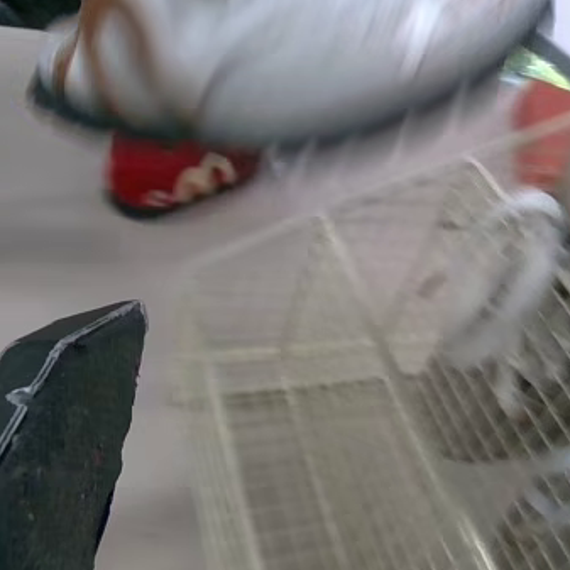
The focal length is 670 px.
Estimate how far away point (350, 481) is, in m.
0.354
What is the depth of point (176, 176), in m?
0.447
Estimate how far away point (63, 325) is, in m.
0.082
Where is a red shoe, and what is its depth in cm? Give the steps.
Pixel: (156, 180)
Endpoints: (106, 173), (232, 188)
Apparent size = sqrt((232 - 106)^2 + (188 - 173)^2) = 127 px
Actual size: about 8.9 cm
Distance from the camera = focal length * actual size / apparent size = 670 * 8.9 / 127 = 47.0 cm
